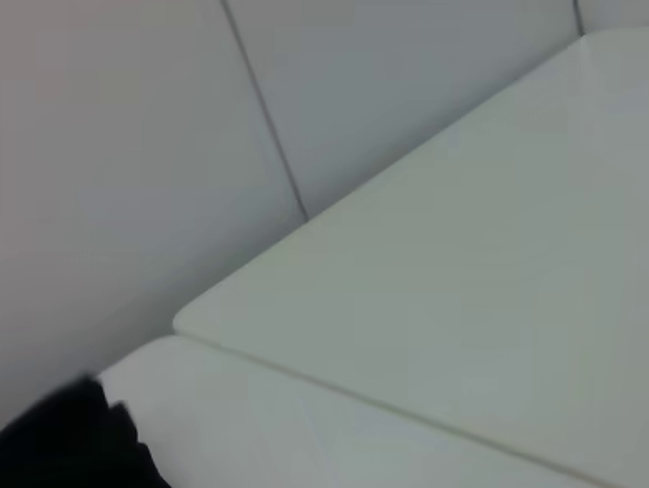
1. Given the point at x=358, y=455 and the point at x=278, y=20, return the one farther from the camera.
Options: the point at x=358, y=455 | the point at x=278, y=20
the point at x=278, y=20
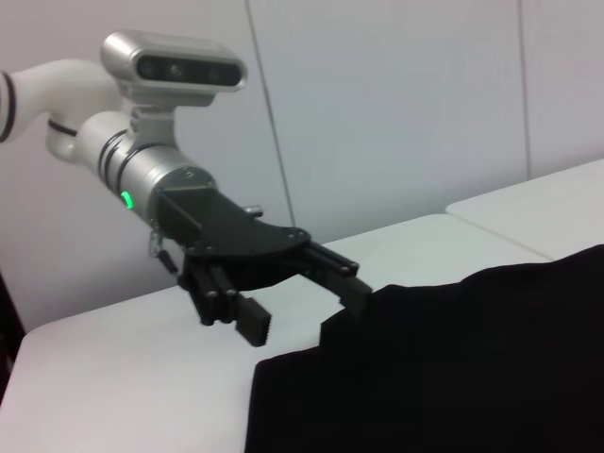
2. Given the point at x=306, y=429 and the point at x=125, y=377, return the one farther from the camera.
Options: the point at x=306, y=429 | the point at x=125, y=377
the point at x=125, y=377
